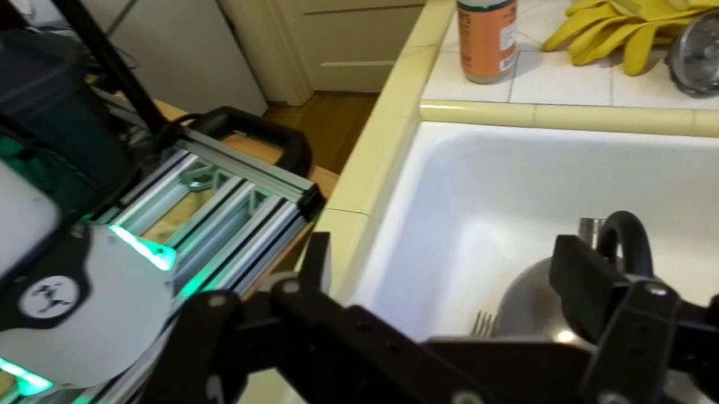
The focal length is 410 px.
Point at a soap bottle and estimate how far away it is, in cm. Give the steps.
Position in the image: (483, 54)
Edges: (459, 41), (515, 41)
Apparent size = 515 - 459 = 56 px
Actual size ≈ 6.4 cm
Distance from the camera = focal length * actual size / apparent size = 410 * 6.4 / 56 = 46.9 cm
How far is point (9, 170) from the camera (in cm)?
29.9
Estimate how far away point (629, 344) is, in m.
0.086
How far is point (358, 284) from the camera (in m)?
0.392
